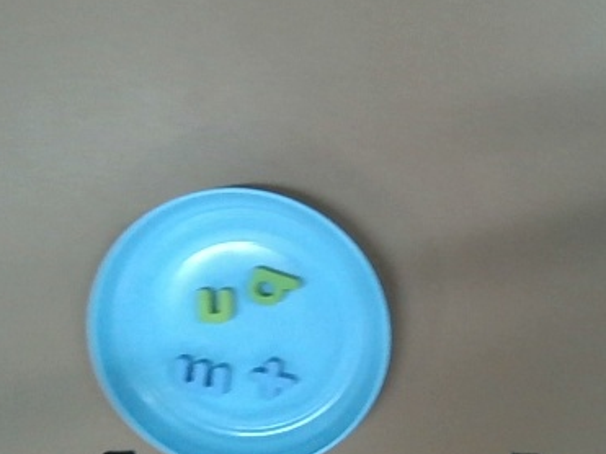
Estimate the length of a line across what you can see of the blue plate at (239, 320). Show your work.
True size ≈ 20.1 cm
Opposite edges: (89, 330), (389, 330)
Size in pixels = 389 - 89 = 300 px
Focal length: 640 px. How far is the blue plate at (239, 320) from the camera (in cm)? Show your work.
Depth = focal length × true size / size in pixels = 640 × 20.1 / 300 = 42.9 cm
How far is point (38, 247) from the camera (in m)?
0.44
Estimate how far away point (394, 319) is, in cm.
44.4
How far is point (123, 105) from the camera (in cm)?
41.7
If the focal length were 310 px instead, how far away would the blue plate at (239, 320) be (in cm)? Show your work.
Depth = focal length × true size / size in pixels = 310 × 20.1 / 300 = 20.8 cm
